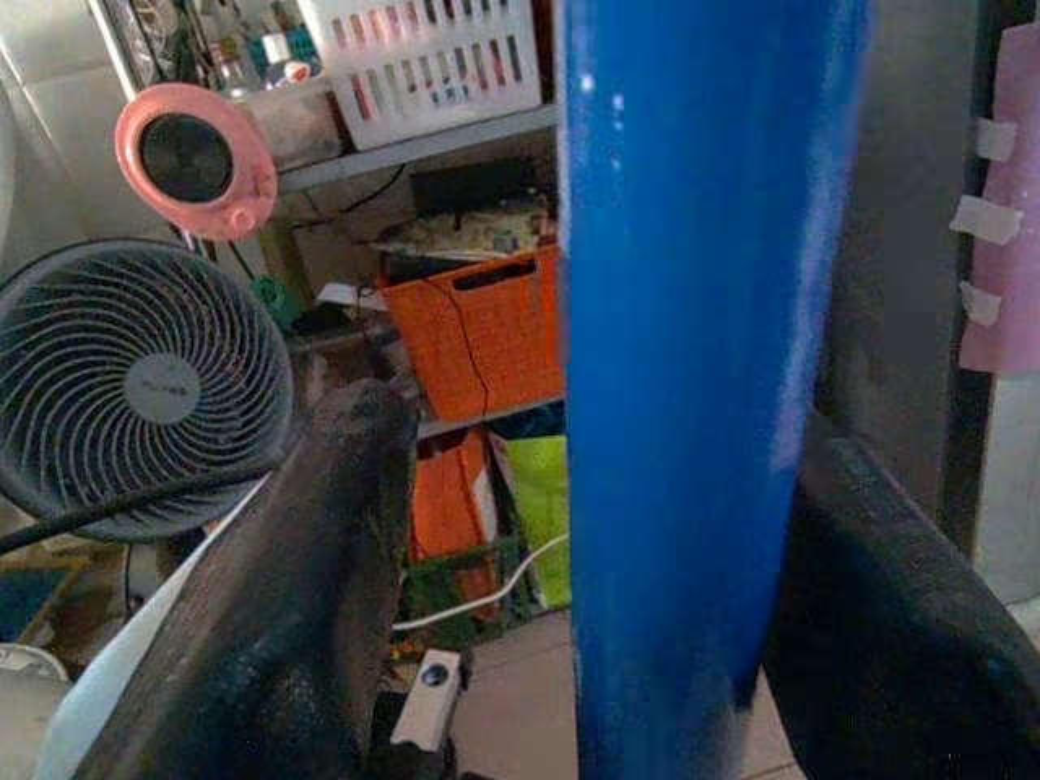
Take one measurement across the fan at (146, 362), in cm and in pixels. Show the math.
True size ≈ 23.7 cm
Edges: (146, 242), (146, 489)
Apparent size = 489 − 242 = 247 px
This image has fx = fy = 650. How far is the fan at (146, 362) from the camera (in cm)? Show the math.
Distance = focal length × true size ÷ apparent size = 650 × 23.7 ÷ 247 = 62.4 cm
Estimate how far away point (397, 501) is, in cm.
8.0
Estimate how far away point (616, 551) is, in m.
0.060
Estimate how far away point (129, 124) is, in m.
0.662
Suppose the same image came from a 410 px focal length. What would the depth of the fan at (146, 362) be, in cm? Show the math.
Distance = focal length × true size ÷ apparent size = 410 × 23.7 ÷ 247 = 39.3 cm
